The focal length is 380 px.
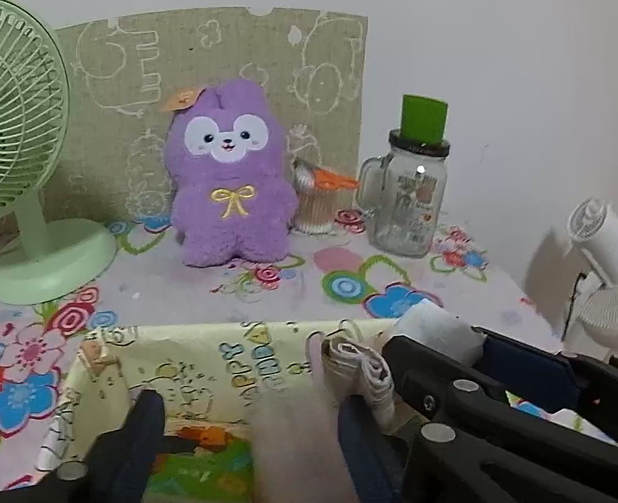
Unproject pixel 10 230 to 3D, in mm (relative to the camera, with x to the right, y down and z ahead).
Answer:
(-435, -46, 434)

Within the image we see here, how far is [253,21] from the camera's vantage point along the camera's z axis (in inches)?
16.04

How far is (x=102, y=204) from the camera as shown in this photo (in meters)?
0.473

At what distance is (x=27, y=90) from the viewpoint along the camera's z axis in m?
0.212

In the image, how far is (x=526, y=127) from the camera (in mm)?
556

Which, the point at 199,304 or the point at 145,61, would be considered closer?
the point at 199,304

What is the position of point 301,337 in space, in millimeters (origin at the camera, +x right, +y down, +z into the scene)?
(-3, 43, 185)

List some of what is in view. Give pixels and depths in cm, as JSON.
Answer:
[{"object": "fabric bin", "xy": [182, 344], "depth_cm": 17.5}]

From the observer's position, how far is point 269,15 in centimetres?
40.6

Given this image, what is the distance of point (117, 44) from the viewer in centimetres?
37.7

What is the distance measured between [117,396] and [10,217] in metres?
0.444

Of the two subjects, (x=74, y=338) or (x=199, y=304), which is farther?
(x=199, y=304)

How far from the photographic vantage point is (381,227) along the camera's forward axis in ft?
1.453

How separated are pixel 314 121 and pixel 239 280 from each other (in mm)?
245

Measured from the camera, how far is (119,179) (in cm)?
46.4

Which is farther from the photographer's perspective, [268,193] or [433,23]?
[433,23]

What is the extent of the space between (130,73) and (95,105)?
6.3cm

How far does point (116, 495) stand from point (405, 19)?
559mm
